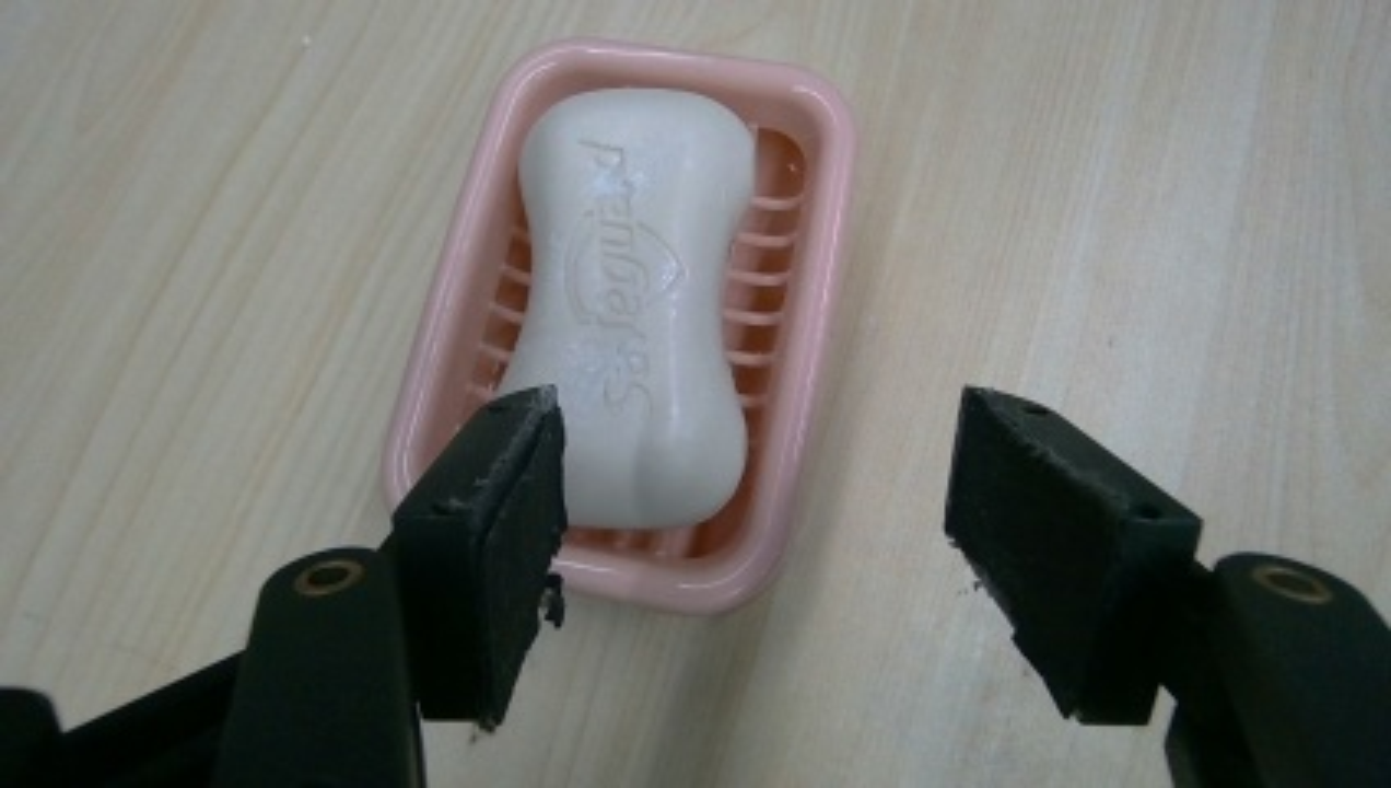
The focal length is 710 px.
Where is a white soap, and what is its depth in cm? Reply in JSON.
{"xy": [634, 155], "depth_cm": 14.0}
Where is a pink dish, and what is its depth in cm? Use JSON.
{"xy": [687, 569], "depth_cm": 13.7}
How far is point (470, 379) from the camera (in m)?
0.160
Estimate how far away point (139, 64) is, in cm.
21.7
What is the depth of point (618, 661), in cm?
16.4
